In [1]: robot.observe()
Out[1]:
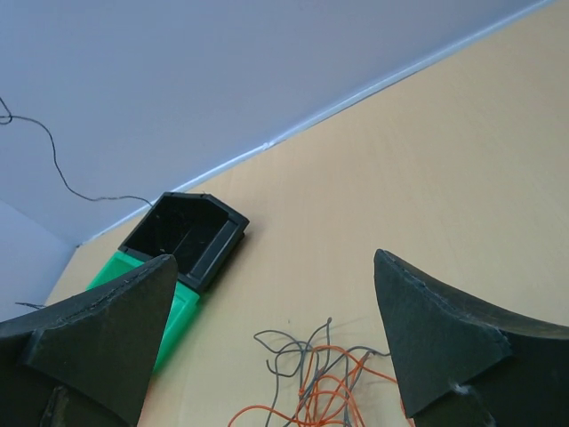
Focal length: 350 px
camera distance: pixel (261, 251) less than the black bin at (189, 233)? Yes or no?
Yes
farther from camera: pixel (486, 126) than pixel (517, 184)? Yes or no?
Yes
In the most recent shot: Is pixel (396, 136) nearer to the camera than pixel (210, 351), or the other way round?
Pixel (210, 351)
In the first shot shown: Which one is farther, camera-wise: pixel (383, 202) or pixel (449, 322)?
Pixel (383, 202)
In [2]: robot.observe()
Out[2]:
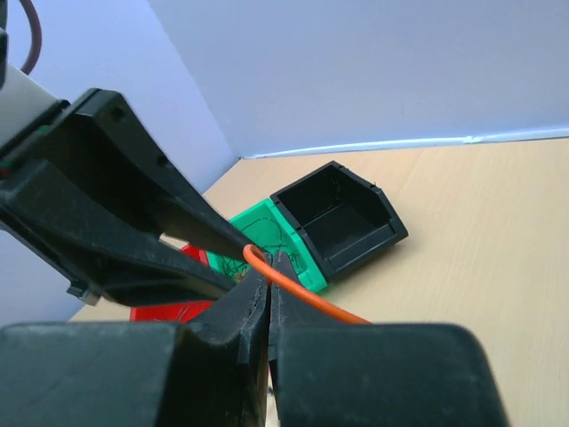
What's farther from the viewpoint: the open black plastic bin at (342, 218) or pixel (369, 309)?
The open black plastic bin at (342, 218)
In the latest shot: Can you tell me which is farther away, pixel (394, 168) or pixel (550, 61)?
Pixel (394, 168)
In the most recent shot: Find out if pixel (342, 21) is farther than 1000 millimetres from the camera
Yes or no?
No
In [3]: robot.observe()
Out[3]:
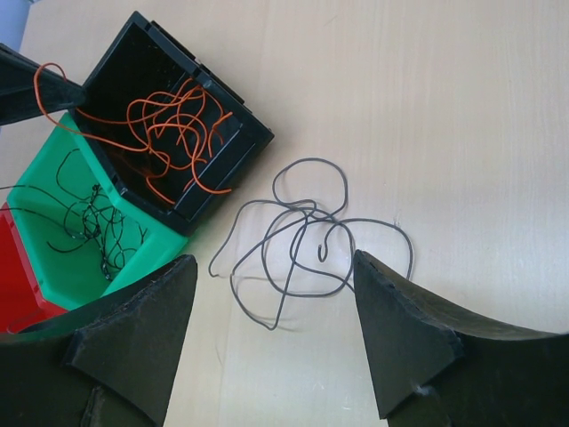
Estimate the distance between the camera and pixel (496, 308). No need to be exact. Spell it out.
Two hundred twenty-one millimetres
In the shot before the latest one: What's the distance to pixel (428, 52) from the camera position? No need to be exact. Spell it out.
Five hundred fifty-five millimetres
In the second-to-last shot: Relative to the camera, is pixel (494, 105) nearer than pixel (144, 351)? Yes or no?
No
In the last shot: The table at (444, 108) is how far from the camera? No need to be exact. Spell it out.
Two hundred fifty-eight millimetres
